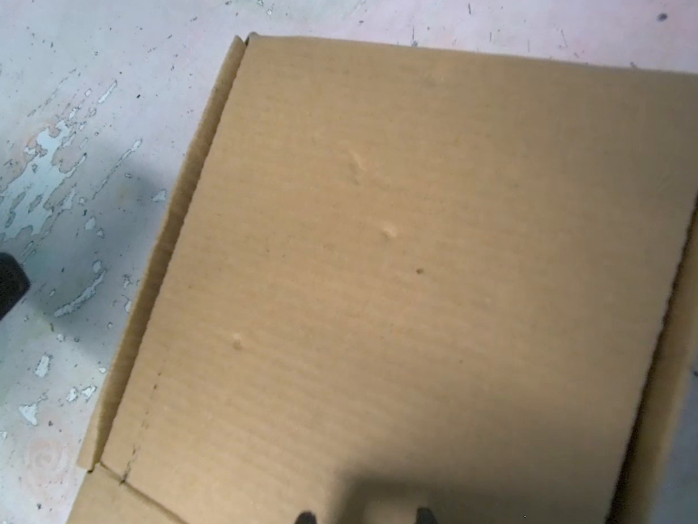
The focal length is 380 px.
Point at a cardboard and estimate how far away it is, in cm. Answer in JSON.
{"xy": [418, 316], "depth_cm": 10.4}
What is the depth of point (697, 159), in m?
0.091
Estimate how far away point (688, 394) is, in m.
0.128
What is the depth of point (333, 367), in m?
0.109
